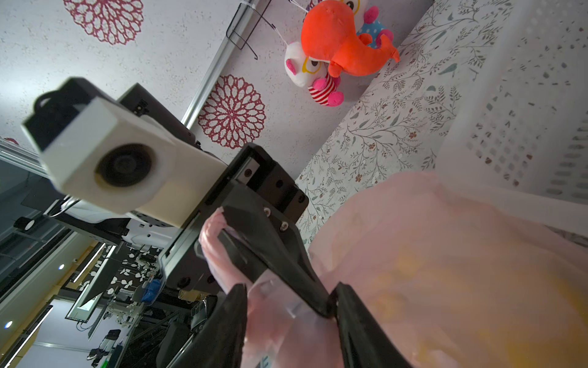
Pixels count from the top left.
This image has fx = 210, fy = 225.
Need to know the nearer one: point <236, 269> or point <163, 260>. -> point <236, 269>
Calculate the distance from point <236, 269> to point <99, 26>. Measure in m. -> 0.698
Point <209, 74> farther than point <338, 300> by? Measure in m. -> 0.456
Point <99, 26> is how far from the camera? Measure in m. -> 0.492
How much larger is the depth of point <455, 83> than that of point <527, 115>? Measure in m. -> 0.146
How far would I have to move to get from point <527, 115> to point <455, 83> in a straight line? Measure in m. -> 0.179
How far is it from point <163, 260> over to point <338, 300>? Measure in m. -> 0.113
